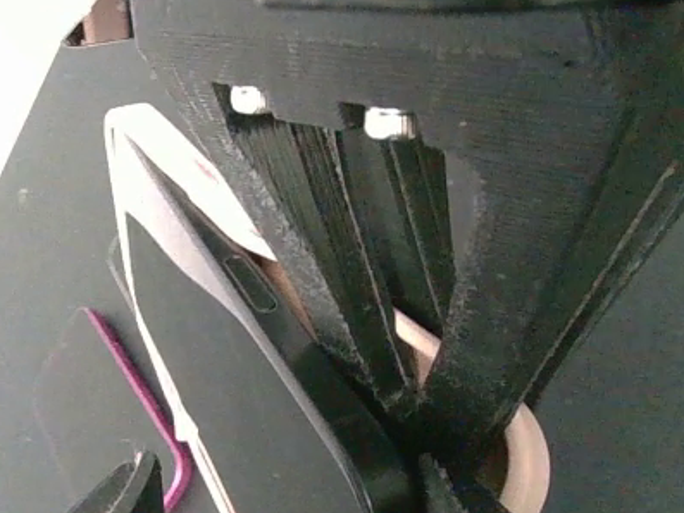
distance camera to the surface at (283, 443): 11.3 cm.
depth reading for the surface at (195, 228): 13.4 cm.
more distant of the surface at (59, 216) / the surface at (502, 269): The surface at (59, 216).
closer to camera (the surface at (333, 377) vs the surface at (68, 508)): The surface at (333, 377).
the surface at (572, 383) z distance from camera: 20.8 cm.
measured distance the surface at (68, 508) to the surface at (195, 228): 28.5 cm.
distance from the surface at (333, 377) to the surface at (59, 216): 41.9 cm.
